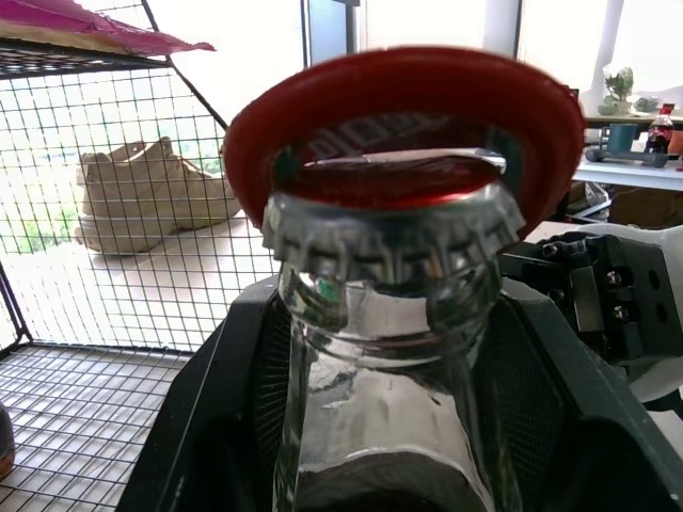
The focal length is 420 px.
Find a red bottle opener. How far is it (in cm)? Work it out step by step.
Pixel: (498, 120)
Opposite edges: (229, 132), (582, 145)
Size in pixels = sqrt((582 - 229)^2 + (145 - 132)^2) = 353 px
True size ≈ 5.0 cm
Distance from the camera = focal length * true size / size in pixels = 420 * 5.0 / 353 = 5.9 cm
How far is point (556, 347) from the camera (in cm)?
6.5
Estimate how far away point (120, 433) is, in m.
0.25
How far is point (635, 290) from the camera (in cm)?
13.4
